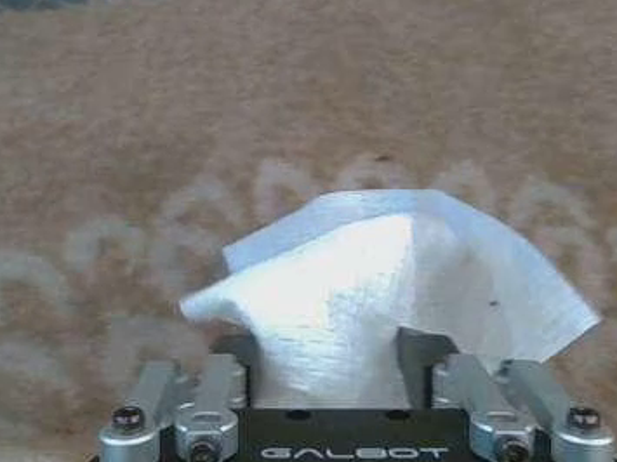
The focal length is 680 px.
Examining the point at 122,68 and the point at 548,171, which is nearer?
the point at 548,171

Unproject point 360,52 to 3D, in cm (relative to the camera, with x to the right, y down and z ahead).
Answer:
(3.3, -11.5, 43.3)

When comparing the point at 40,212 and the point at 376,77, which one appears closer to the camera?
the point at 40,212

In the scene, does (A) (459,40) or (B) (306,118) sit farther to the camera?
(A) (459,40)

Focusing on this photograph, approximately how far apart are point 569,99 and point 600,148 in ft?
0.155

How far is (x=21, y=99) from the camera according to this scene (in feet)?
1.271

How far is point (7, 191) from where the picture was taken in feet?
1.077

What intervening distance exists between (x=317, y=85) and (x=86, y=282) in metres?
0.186

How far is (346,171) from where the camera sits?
0.345 metres

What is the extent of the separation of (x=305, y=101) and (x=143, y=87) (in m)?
0.097

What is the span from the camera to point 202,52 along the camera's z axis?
1.409 feet

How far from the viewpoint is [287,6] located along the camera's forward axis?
1.573 ft

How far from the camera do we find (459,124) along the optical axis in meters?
0.377

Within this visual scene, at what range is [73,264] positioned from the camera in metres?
0.295

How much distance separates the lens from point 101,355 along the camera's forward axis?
0.262 metres

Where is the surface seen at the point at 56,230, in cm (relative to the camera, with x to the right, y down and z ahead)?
(-11.6, -0.1, 31.1)

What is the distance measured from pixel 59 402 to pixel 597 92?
0.336 metres
